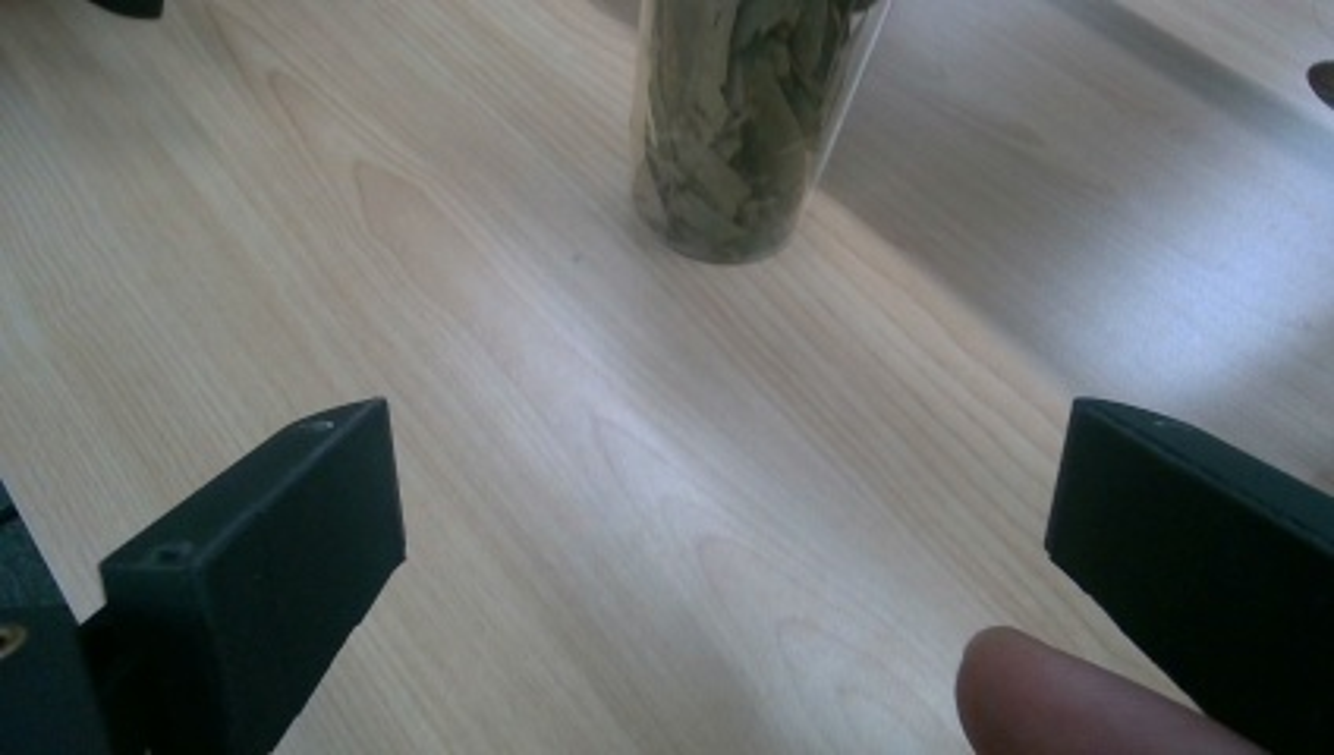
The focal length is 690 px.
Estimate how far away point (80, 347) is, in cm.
20.0
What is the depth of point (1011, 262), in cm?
25.3
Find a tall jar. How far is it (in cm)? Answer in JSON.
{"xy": [753, 64], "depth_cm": 17.8}
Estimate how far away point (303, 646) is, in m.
0.070
